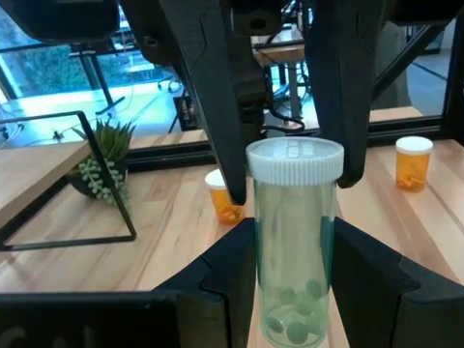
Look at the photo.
* **sensor-to-white cap near (293,160) distance:** 74 millimetres.
* **Up or down in image to aim the jaws at the white cap near (293,160):** Up.
